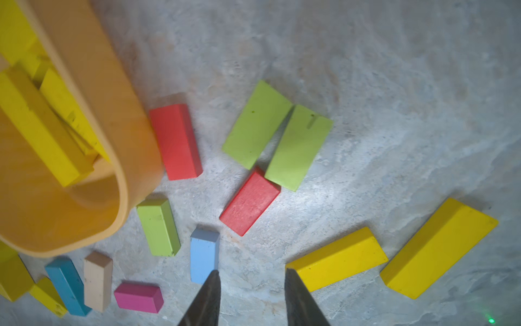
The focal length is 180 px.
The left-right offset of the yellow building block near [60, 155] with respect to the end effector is 16.6 cm to the left.
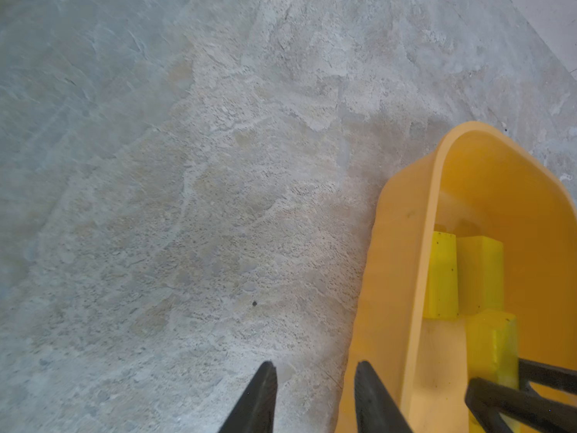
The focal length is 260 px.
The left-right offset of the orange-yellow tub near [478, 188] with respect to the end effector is 13.6 cm to the right.
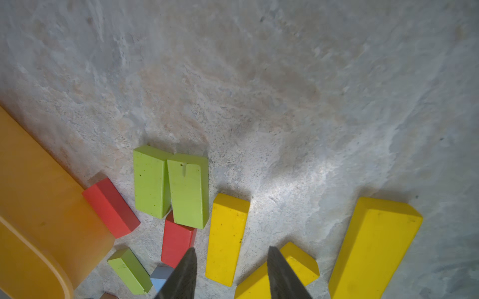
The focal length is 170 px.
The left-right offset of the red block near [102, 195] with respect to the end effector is 13.6 cm to the left.
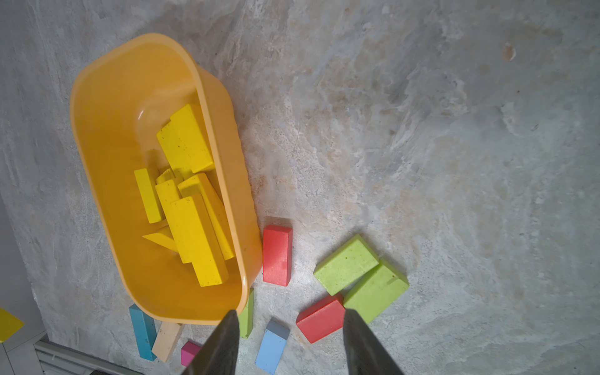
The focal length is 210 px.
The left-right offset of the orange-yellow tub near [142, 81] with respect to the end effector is 15.9 cm to the left.
